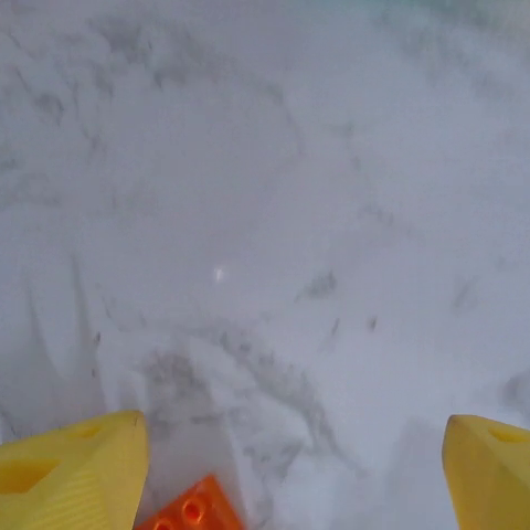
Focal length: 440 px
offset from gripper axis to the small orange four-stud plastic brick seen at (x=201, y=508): left by 3.9 cm, then down by 9.1 cm
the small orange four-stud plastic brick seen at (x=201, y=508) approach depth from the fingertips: 4.9 cm
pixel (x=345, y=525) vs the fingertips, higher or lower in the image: lower
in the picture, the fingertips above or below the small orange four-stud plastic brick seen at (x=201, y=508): above
